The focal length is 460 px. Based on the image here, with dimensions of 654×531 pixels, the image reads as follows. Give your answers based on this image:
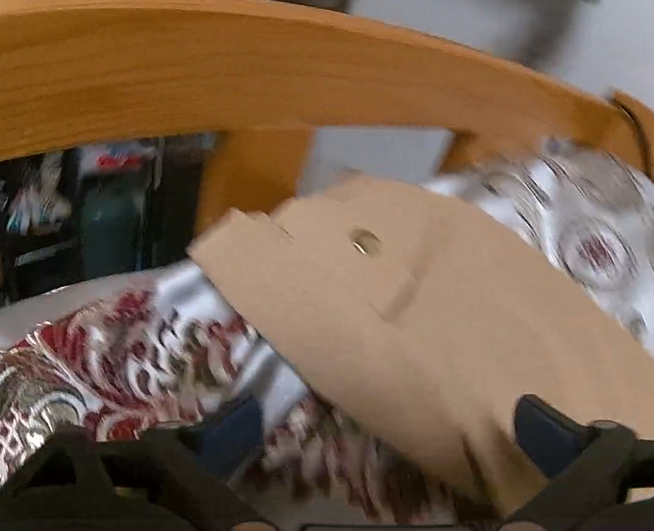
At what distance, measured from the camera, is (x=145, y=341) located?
0.510ft

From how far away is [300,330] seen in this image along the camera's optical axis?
0.169 m

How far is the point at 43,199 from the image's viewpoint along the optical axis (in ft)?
4.819

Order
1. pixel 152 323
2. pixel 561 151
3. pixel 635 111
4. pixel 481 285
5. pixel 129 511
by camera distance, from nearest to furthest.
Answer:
pixel 129 511
pixel 152 323
pixel 481 285
pixel 561 151
pixel 635 111

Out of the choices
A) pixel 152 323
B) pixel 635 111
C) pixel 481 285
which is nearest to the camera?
pixel 152 323

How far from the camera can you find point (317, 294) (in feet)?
0.583

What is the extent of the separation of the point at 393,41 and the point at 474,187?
0.134 meters

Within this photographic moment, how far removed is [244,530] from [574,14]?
2.528 ft

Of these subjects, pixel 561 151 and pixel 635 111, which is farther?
pixel 635 111

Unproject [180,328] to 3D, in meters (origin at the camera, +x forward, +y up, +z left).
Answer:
(0.161, -0.022, 0.054)

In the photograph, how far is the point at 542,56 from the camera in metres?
0.624

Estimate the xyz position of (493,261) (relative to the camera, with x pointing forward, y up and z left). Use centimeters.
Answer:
(23.3, 0.2, -8.7)

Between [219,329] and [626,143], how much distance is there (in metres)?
0.550

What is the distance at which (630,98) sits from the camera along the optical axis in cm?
47.6

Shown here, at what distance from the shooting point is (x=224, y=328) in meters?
0.165

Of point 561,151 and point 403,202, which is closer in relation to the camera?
point 403,202

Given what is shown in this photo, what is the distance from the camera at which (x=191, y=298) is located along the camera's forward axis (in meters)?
0.168

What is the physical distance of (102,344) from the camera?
148 millimetres

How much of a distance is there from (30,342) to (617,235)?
38.6 centimetres

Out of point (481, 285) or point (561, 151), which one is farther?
point (561, 151)

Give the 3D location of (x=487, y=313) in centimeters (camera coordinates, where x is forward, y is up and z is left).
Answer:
(21.0, -2.3, -7.6)

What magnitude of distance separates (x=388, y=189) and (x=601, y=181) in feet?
0.825

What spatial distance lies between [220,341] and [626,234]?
32.7 centimetres
